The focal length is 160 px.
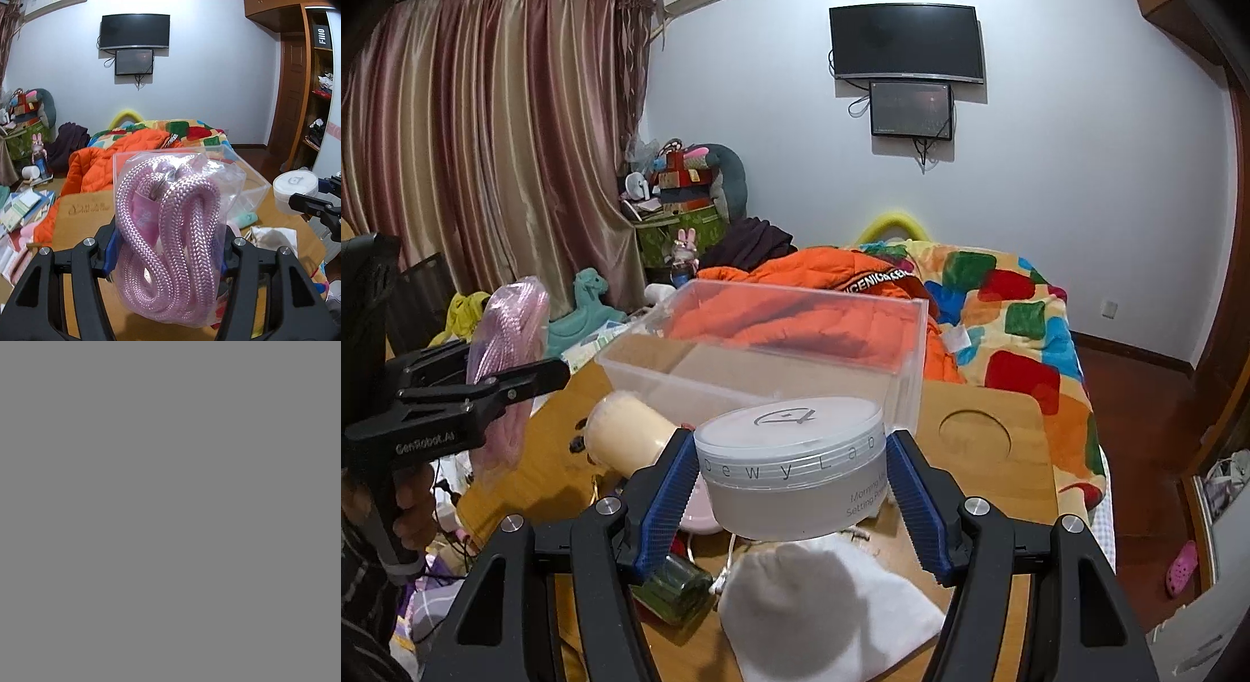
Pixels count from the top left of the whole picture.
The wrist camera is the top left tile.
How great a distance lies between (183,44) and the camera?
4.606 feet

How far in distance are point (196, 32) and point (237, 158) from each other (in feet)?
6.125

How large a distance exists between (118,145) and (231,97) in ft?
6.333

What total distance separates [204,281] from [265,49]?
2.710 m

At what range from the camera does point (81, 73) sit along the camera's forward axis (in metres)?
1.312

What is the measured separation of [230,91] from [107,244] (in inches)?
87.16

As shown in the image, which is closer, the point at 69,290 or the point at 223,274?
the point at 223,274

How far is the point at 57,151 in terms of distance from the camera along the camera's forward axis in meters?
0.805

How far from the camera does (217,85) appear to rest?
1751mm

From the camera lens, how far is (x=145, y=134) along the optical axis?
18.86 inches

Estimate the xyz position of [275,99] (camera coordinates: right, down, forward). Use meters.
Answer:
(1.654, -1.094, 1.944)

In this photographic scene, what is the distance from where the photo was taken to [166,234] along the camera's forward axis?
0.076m

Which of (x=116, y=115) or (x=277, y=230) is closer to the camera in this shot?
(x=277, y=230)

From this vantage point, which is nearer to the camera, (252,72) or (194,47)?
(194,47)

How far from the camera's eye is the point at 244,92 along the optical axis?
1.866 meters

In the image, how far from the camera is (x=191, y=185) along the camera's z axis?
0.076 metres

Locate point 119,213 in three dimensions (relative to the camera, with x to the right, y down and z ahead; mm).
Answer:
(-29, 25, 86)
